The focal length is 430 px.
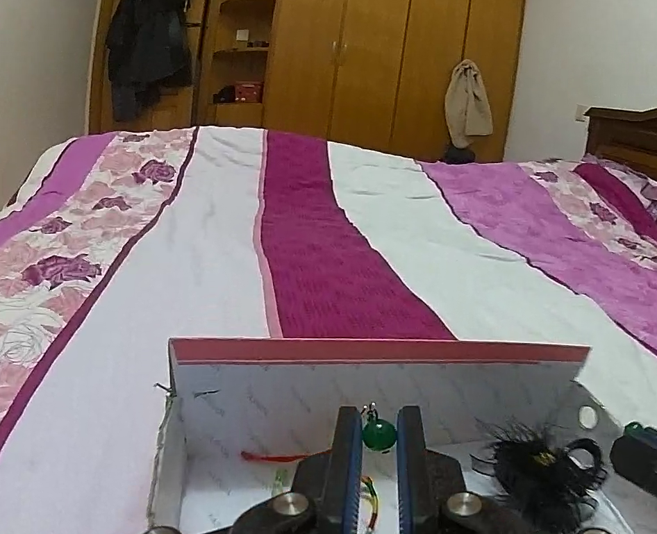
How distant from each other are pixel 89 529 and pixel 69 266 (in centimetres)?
41.2

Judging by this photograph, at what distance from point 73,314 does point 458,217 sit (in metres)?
0.849

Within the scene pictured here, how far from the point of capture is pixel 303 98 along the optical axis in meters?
2.431

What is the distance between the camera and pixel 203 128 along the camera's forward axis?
117.5 centimetres

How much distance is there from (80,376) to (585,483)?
0.370 m

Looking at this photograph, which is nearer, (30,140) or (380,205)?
(380,205)

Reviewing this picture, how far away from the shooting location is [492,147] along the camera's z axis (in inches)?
103.98

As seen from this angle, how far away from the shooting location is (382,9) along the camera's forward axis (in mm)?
2273

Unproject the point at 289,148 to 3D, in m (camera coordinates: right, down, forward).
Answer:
(-0.114, -0.333, 1.171)

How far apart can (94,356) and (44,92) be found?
2.604 m

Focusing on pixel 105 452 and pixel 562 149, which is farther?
pixel 562 149

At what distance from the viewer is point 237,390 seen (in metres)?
0.229

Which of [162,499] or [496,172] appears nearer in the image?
[162,499]

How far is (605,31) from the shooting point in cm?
162.9

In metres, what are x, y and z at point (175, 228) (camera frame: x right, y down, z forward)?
(-0.257, -0.069, 0.683)

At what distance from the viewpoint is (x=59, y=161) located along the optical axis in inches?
38.63

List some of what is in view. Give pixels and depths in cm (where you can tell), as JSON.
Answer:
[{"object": "green bead pendant", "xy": [379, 433]}, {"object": "white open box", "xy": [217, 375], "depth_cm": 22.2}]

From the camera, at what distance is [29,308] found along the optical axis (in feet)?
1.216
